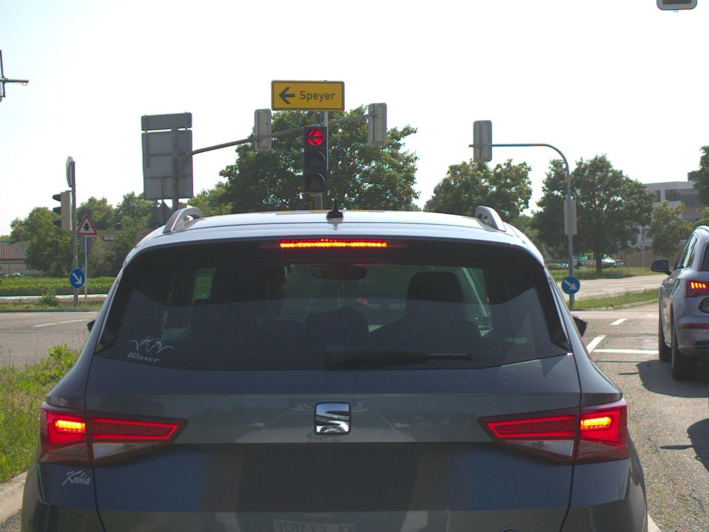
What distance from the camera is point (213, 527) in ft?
13.0

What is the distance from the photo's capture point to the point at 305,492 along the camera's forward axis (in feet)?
13.3

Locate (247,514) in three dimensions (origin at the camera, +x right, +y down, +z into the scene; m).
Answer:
(-0.27, 0.63, 3.99)

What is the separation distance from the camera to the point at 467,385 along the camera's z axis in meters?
4.05

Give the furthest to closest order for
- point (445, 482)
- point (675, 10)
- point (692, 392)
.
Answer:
point (675, 10) → point (692, 392) → point (445, 482)

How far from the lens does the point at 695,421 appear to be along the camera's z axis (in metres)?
13.0

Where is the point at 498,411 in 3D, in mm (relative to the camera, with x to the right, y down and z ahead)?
(362, 363, 3948)

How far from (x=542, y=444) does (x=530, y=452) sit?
0.59ft

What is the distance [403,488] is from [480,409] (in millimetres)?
294

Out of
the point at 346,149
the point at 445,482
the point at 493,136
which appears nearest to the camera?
the point at 445,482

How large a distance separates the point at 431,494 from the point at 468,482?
10 centimetres

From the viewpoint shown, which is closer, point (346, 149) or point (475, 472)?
point (475, 472)

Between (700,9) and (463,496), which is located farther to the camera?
(700,9)

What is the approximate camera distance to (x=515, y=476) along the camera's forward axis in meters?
4.03

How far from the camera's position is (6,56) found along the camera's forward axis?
40.6m

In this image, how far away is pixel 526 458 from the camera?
4117 mm

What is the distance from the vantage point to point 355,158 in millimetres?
67382

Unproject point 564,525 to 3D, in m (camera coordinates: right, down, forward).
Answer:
(0.53, 0.65, 3.97)

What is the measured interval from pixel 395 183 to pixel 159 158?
17.6 m

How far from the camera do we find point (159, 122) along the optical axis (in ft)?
174

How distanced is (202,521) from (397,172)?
64.1m

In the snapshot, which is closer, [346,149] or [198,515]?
[198,515]

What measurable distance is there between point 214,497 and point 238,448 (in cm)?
14
